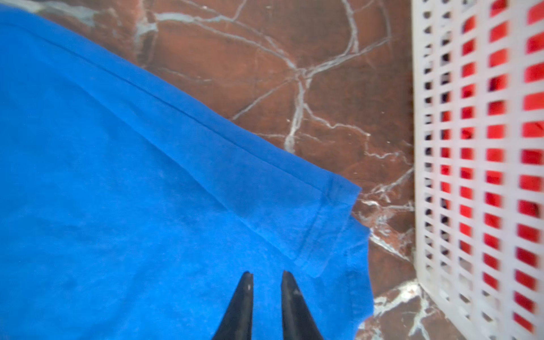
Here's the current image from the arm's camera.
Is the cloth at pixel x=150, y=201 positioned to the left or right of the gripper in this frame?
Answer:
left
Is the white basket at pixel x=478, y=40 positioned to the left or right of the gripper in this frame?
Answer:
right
If the end effector travels 2 centimetres straight along where it's pointed, does it stop short of the cloth? (yes/no)
Answer:
yes
